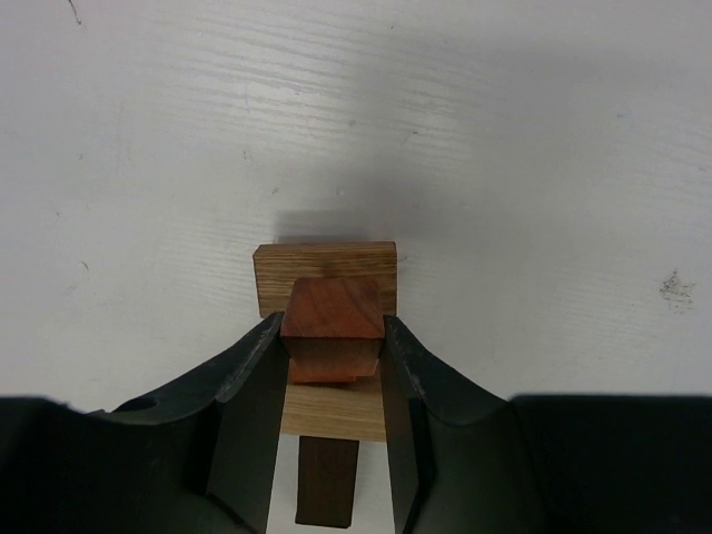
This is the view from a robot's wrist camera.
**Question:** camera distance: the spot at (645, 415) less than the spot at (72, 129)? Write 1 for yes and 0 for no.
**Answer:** 1

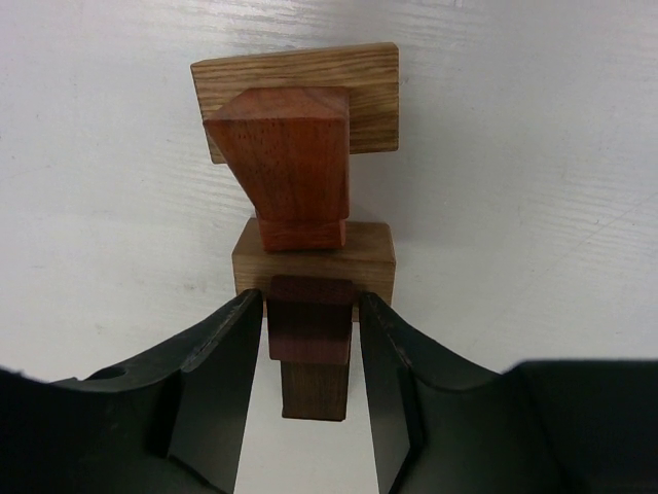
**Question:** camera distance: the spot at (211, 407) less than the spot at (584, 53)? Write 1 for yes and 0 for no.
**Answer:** 1

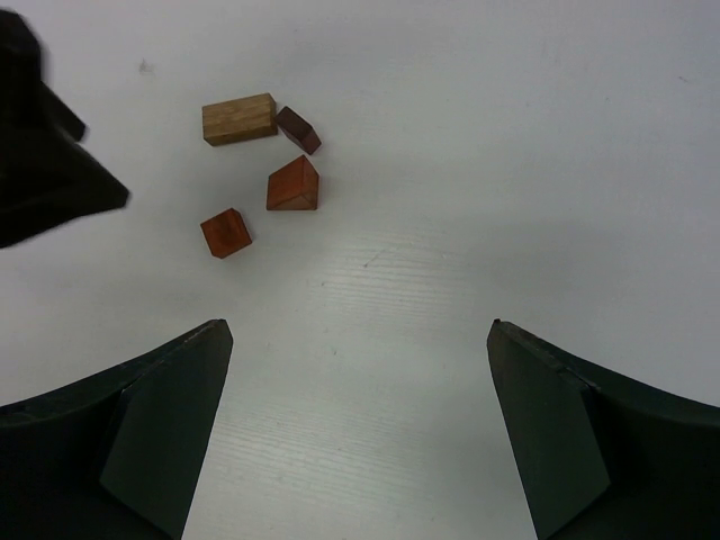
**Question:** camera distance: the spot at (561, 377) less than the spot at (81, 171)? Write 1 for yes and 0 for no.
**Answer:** 1

